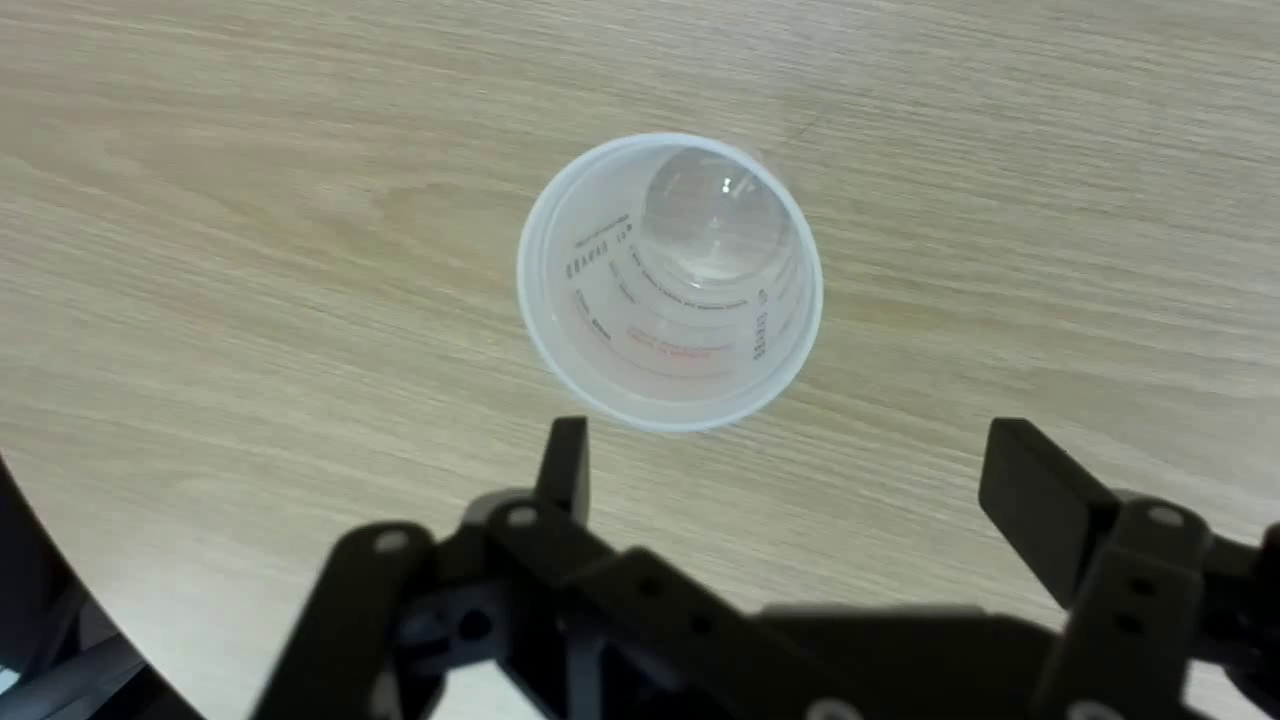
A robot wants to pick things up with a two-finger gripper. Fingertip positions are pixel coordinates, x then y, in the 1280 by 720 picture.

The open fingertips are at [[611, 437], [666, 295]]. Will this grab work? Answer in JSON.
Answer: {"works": true}

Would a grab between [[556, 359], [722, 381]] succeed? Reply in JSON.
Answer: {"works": false, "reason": "finger_hits_object"}

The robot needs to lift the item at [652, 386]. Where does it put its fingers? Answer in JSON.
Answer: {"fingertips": [[608, 62], [686, 212]]}

